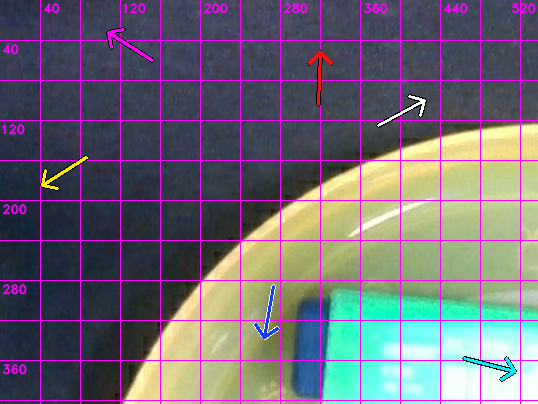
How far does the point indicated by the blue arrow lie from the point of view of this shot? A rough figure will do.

0.23 meters

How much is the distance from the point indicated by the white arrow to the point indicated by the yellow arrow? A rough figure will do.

0.09 meters

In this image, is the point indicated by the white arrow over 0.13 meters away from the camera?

Yes

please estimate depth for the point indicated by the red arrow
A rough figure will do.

0.23 meters

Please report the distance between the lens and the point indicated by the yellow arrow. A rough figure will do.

0.24 meters

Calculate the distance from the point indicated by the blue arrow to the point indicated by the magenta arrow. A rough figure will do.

0.07 meters

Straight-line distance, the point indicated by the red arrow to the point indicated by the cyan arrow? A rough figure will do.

0.08 meters

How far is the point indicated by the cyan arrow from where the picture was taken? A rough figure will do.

0.22 meters

